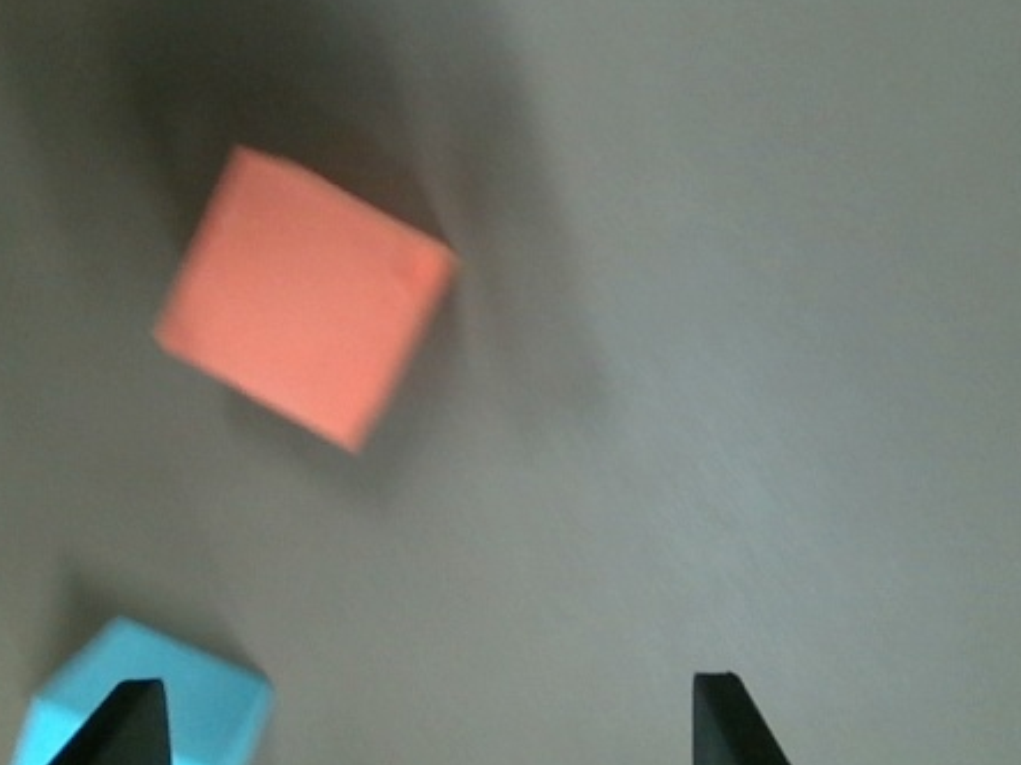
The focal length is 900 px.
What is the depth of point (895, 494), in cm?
30.5
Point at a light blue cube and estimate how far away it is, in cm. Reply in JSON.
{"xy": [217, 699], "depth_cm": 30.3}
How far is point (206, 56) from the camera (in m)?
0.291
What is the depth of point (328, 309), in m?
0.247
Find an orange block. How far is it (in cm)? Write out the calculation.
Location: (305, 300)
Opposite edges: (194, 239), (410, 353)
Apparent size = √((410 - 194)² + (353 - 239)²) = 244 px
Real size ≈ 6.7 cm
Depth = focal length × real size / apparent size = 900 × 6.7 / 244 = 24.7 cm
